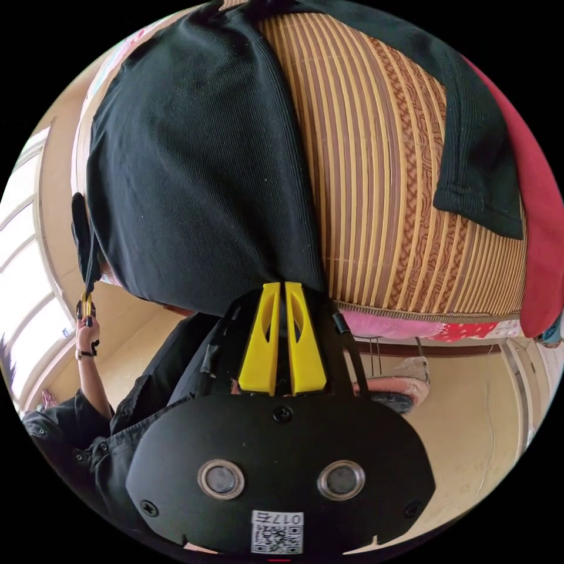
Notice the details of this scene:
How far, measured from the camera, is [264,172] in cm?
10.2

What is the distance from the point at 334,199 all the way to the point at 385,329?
0.136 m

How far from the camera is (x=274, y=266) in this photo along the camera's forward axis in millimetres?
145

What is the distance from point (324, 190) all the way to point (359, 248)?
0.052 m

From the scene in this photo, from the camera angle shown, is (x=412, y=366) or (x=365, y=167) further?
(x=412, y=366)

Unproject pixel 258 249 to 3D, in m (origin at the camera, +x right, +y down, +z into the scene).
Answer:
(-0.021, -0.033, 0.137)

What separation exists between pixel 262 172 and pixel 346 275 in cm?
10.5

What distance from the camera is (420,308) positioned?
0.398ft

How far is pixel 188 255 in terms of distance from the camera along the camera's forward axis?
172mm

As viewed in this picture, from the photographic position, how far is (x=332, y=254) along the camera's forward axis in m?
0.130

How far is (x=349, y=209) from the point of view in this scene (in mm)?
107

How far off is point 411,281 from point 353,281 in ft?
0.168

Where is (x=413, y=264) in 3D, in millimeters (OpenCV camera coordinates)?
(105, -19, 107)

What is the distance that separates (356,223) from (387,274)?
1.93 inches

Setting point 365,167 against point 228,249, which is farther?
point 228,249

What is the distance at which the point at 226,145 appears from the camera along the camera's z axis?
9.8 cm

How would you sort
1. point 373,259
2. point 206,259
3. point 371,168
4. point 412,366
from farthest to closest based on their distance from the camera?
point 412,366, point 206,259, point 373,259, point 371,168

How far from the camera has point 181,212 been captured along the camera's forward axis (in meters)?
0.147

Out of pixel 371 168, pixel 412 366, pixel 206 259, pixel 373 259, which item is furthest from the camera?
pixel 412 366

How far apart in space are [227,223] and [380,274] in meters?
0.137

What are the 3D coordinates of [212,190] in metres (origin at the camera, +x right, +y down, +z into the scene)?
(-0.058, -0.082, 0.118)

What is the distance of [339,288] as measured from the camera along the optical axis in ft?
0.469

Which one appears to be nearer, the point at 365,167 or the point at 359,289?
the point at 365,167
